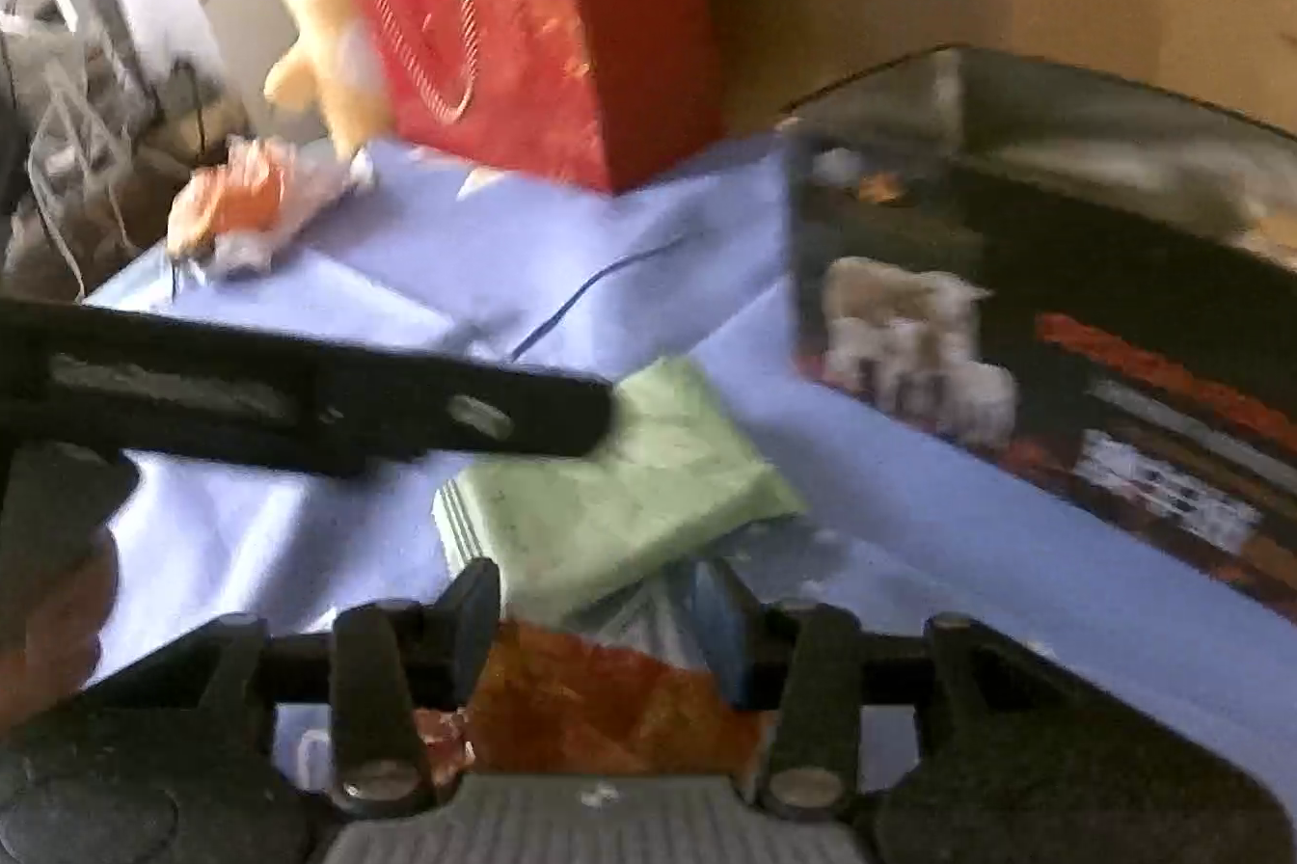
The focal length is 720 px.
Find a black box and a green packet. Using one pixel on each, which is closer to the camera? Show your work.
Black box: at (1113, 287), depth ≈ 12.4 cm
Green packet: at (572, 531), depth ≈ 16.7 cm
Depths: 12.4 < 16.7
Closer: black box
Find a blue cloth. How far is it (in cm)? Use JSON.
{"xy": [914, 531], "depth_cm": 16.6}
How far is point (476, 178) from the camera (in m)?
0.389
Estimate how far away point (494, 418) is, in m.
0.124
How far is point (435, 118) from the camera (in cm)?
42.3
